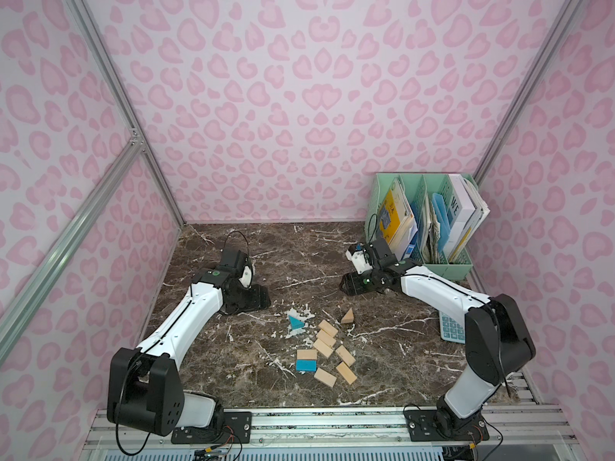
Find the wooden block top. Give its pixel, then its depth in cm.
(324, 325), 92.2 cm
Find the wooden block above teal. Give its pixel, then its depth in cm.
(303, 355), 86.4 cm
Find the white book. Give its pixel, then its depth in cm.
(470, 210), 90.3 cm
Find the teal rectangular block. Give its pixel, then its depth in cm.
(300, 365), 84.4 cm
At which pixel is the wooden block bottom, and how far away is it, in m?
(323, 376), 0.828 m
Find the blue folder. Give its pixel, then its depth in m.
(440, 208), 0.922 m
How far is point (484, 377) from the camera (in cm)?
49.2
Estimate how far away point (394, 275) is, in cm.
66.6
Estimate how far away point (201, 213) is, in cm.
124.8
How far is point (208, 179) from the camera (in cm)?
111.1
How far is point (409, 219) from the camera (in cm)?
89.2
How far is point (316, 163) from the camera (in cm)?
107.1
